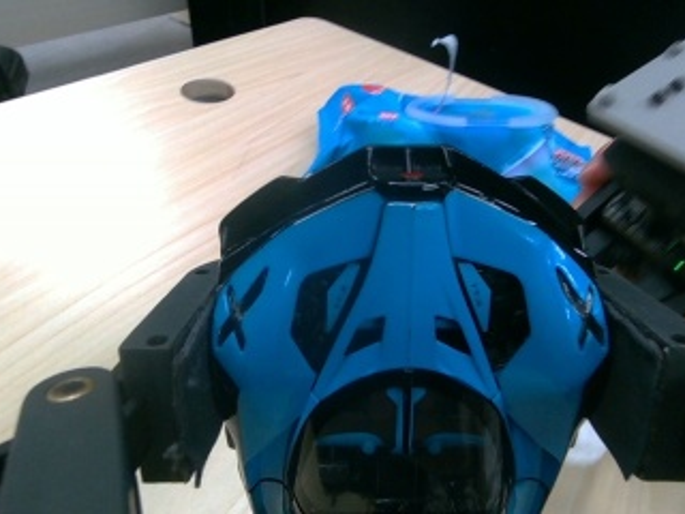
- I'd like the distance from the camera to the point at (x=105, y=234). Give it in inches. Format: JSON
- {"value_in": 11.7}
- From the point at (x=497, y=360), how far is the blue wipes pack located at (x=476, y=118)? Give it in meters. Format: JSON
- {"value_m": 0.256}
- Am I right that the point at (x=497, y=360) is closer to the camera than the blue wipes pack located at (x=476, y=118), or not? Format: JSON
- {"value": true}
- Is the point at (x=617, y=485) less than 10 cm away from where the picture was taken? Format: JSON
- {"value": false}
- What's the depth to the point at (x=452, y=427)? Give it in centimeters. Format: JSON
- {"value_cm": 7.2}
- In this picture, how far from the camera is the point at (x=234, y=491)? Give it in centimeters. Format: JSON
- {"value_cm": 19.9}
